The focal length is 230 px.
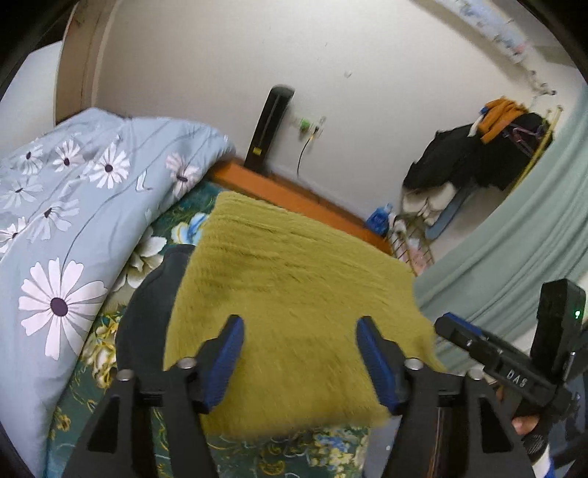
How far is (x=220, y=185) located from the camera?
71.5 centimetres

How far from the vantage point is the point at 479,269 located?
2.619ft

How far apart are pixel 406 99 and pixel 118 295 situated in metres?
1.765

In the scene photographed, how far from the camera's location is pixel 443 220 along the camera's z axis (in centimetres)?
144.2

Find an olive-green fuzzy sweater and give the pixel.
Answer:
(294, 305)

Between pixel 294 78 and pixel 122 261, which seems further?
pixel 294 78

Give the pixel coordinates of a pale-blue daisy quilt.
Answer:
[66, 206]

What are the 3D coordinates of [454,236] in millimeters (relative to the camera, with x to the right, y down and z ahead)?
(1175, -147, 1395)

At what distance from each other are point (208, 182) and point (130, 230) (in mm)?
340

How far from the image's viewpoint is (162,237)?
0.509 meters

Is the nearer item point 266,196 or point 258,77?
point 266,196

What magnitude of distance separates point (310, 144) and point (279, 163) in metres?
0.309

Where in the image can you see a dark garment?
(147, 313)

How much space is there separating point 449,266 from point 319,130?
124.6 centimetres

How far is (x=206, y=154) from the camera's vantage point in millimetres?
643

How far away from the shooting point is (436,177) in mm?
1246

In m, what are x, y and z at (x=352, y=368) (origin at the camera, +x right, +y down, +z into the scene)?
(0.045, 0.090, 0.163)

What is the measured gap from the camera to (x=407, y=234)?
1.697m

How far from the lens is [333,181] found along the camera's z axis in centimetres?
171.0
